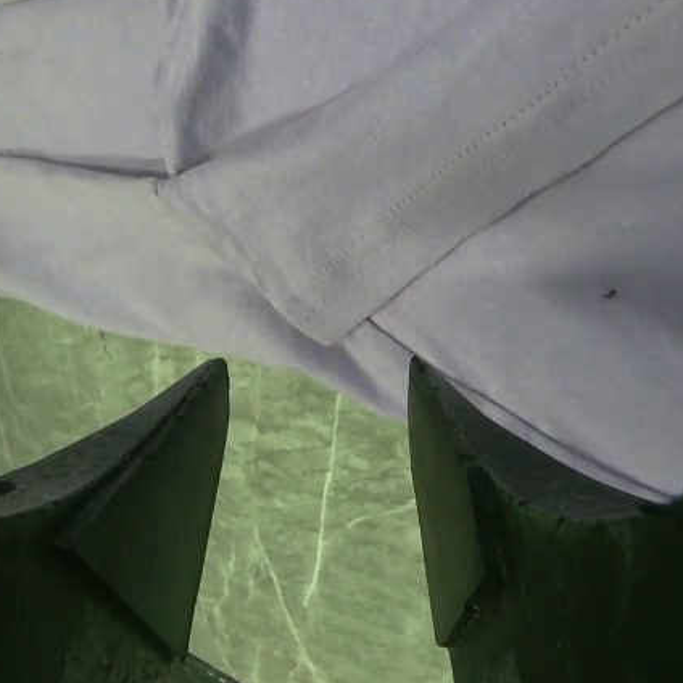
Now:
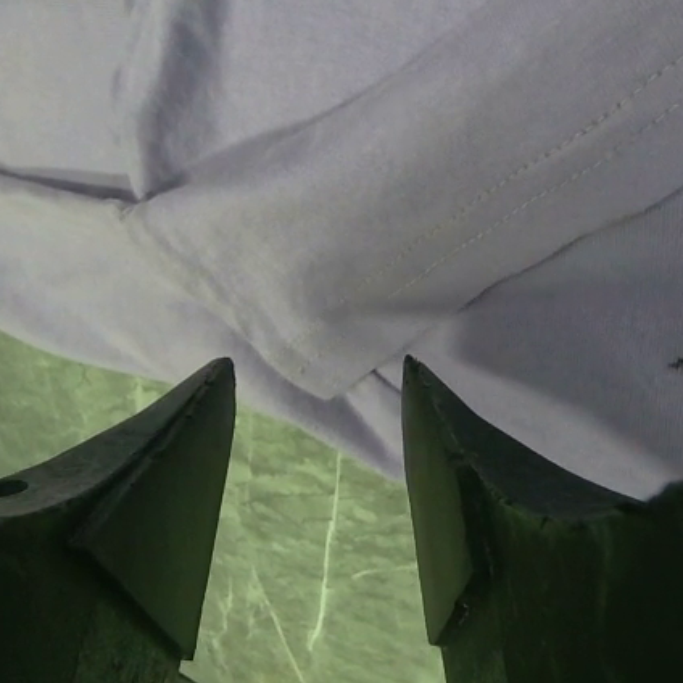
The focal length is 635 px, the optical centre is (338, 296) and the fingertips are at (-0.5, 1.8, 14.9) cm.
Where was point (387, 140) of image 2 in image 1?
[381, 114]
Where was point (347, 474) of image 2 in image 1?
[343, 424]
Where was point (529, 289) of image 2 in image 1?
[493, 239]
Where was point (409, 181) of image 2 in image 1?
[399, 147]
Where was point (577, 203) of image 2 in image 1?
[528, 164]
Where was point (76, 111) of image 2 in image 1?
[118, 102]
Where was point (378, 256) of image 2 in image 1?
[373, 214]
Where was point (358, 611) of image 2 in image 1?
[351, 560]
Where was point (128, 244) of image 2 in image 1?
[160, 214]
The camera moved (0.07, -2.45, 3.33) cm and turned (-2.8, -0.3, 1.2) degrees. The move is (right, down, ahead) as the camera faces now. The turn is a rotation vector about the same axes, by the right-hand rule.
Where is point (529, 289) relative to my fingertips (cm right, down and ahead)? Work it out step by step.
In image 1: (493, 239)
Lens distortion: small
Without the rotation = (493, 239) rotated by (2.8, 0.3, -1.2) degrees = (496, 204)
Disparity in y = 204 − 289 = -85 px
Pixels from centre = 204 − 296 = -92 px
Depth = (focal length × move down − pixels from centre × move ahead) / disparity = (635 × (-2.45) − (-92) × 3.33) / (-85) = (-1555.75 − (-306.36)) / (-85) = -1249.39 / (-85) = 14.7 cm
Right of the camera = (x − centre x) × depth / focal length = (529 − 338) × 14.7 / 635 = 4.4 cm
Down from the camera = (y − centre y) × depth / focal length = (289 − 296) × 14.7 / 635 = -0.2 cm
From the fingertips = (right, down, depth) − fingertips = (4.4, -0.2, 14.7) − (-0.5, 1.8, 14.9) = (4.9, -2.0, -0.2) cm
Between the fingers? maybe
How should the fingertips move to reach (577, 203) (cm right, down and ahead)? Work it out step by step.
In image 1: (528, 164)
Lens distortion: small
Without the rotation = (528, 164) rotated by (2.8, 0.3, -1.2) degrees = (531, 127)
Disparity in y = 127 − 203 = -76 px
Pixels from centre = 127 − 296 = -169 px
Depth = (focal length × move down − pixels from centre × move ahead) / disparity = (635 × (-2.45) − (-169) × 3.33) / (-76) = (-1555.75 − (-562.77)) / (-76) = -992.98 / (-76) = 13.1 cm
Right of the camera = (x − centre x) × depth / focal length = (577 − 338) × 13.1 / 635 = 4.9 cm
Down from the camera = (y − centre y) × depth / focal length = (203 − 296) × 13.1 / 635 = -1.9 cm
From the fingertips = (right, down, depth) − fingertips = (4.9, -1.9, 13.1) − (-0.5, 1.8, 14.9) = (5.4, -3.7, -1.8) cm
Between the fingers? no
